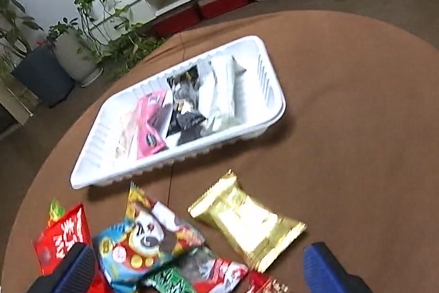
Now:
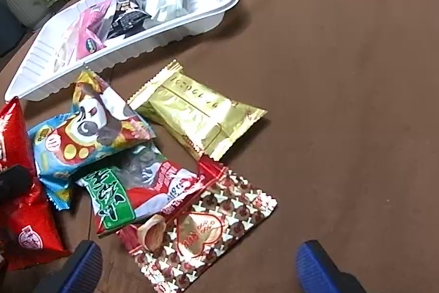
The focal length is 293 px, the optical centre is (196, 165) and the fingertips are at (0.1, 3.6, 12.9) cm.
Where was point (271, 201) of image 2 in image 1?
out of view
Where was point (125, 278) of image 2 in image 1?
out of view
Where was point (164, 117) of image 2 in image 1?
[220, 227]
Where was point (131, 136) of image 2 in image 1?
[186, 244]
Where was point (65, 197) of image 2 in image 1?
out of view
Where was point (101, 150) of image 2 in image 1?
[163, 258]
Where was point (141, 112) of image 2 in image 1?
[201, 219]
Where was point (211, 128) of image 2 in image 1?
[260, 241]
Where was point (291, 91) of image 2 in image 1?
[329, 204]
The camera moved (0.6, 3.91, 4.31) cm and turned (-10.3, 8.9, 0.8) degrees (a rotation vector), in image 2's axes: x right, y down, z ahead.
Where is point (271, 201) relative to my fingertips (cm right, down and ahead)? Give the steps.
Match in image 1: out of view, so can't triangulate
Depth by eye ≈ 14.4 cm
Right of the camera = (x − centre x) × depth ÷ focal length = (271 − 196) × 14.4 ÷ 293 = 3.7 cm
Down from the camera = (y − centre y) × depth ÷ focal length = (201 − 165) × 14.4 ÷ 293 = 1.8 cm
From the fingertips = (right, down, depth) − fingertips = (3.7, 1.8, 14.4) − (0.1, 3.6, 12.9) = (3.6, -1.8, 1.5) cm
Between the fingers? no
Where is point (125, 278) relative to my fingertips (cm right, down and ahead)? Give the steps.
Match in image 1: out of view, so can't triangulate
Depth by eye ≈ 15.5 cm
Right of the camera ≈ -4.1 cm
Down from the camera ≈ 6.5 cm
From the fingertips = (right, down, depth) − fingertips = (-4.1, 6.5, 15.5) − (0.1, 3.6, 12.9) = (-4.2, 2.9, 2.6) cm
Between the fingers? no
